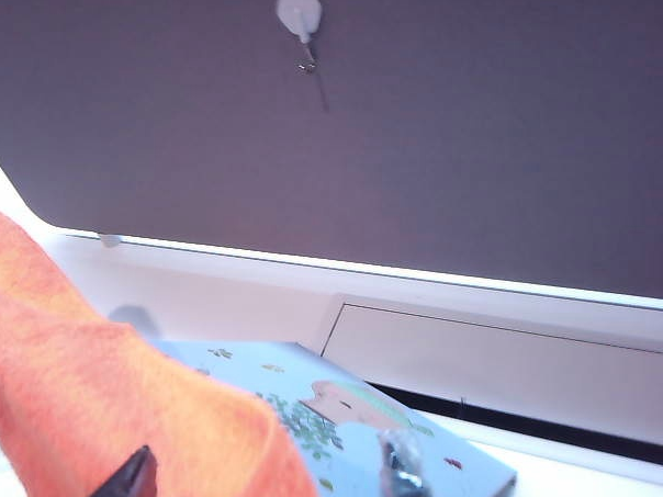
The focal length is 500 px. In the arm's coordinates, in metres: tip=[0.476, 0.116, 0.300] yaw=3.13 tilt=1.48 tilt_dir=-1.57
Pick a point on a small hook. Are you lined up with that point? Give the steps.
Small hook: pixel (299, 19)
Where the gripper would land if lowered straight down: below the picture
Offset right in the picture ≈ -0.006 m
Offset up in the picture ≈ 0.309 m
Picture right, in the arm's axes = (cos(yaw), sin(yaw)) = (cos(3.13), sin(3.13)) = (-1.000, 0.012)
Picture up, in the arm's axes = (-sin(yaw), cos(yaw)) = (-0.012, -1.000)
Move = offset right * picture right + offset up * picture up = -0.006 * (-1.000, 0.012) + 0.309 * (-0.012, -1.000) = (0.002, -0.309) m
Target = tip + move = (0.476, 0.116) + (0.002, -0.309) = (0.478, -0.193) m
Length of the move = sqrt(0.002^2 + (-0.309)^2) = 0.309 m
Lined up (within 0.02 m)? 0.309 >= 0.02, so no
